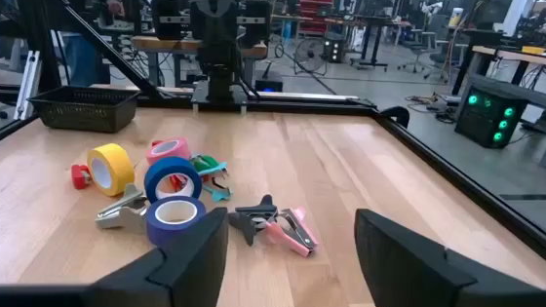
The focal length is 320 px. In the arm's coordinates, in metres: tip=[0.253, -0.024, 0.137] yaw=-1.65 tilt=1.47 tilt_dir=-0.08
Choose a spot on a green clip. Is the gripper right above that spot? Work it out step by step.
Green clip: pixel (208, 166)
Going straight down, the gripper lands: below the picture
Offset right in the picture ≈ -0.086 m
Offset up in the picture ≈ 0.316 m
Picture right, in the arm's axes = (cos(yaw), sin(yaw)) = (cos(-1.65), sin(-1.65)) = (-0.079, -0.997)
Picture up, in the arm's axes = (-sin(yaw), cos(yaw)) = (0.997, -0.079)
Move = offset right × picture right + offset up × picture up = -0.086 × (-0.079, -0.997) + 0.316 × (0.997, -0.079) = (0.322, 0.061) m
Goal = tip + move = (0.253, -0.024) + (0.322, 0.061) = (0.575, 0.037) m
Distance to move = √(0.322² + 0.061²) = 0.328 m
Lined up (within 0.02 m)? 0.328 ≥ 0.02, so no
